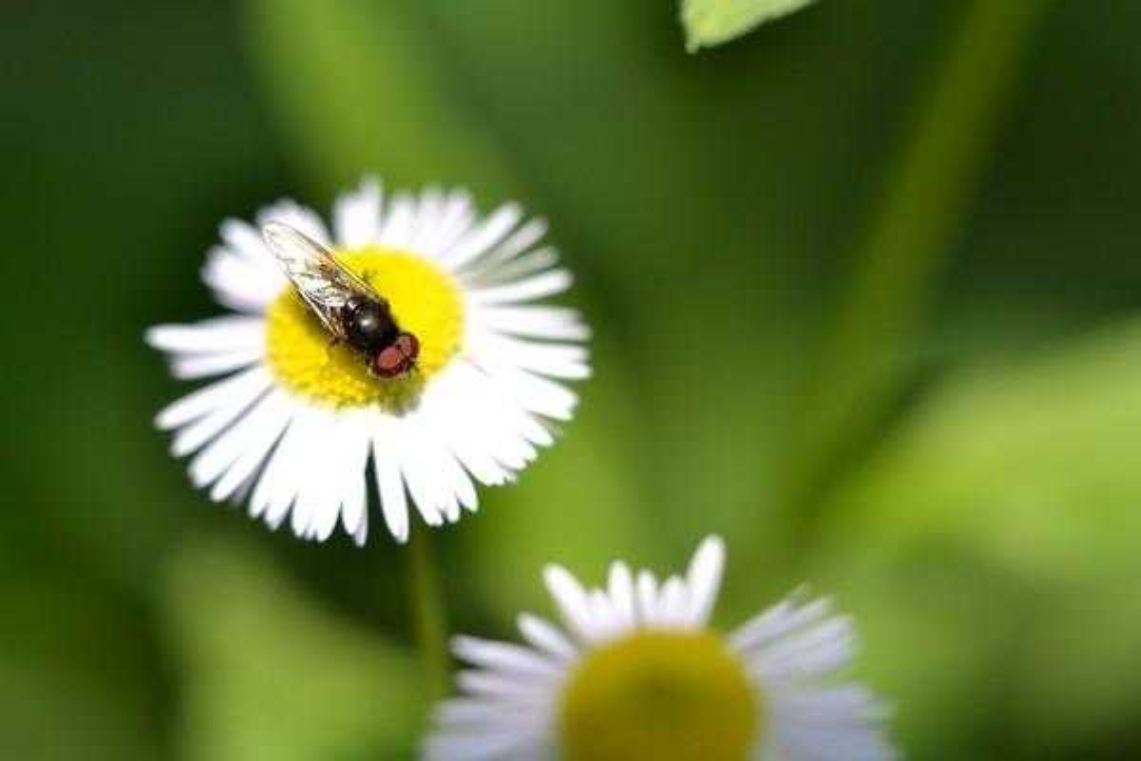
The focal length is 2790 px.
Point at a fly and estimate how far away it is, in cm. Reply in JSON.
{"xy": [343, 301], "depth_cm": 9.9}
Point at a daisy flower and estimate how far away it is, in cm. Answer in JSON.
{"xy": [341, 408], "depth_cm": 10.0}
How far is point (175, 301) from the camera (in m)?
0.140
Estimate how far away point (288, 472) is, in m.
0.099
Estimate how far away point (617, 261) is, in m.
0.143
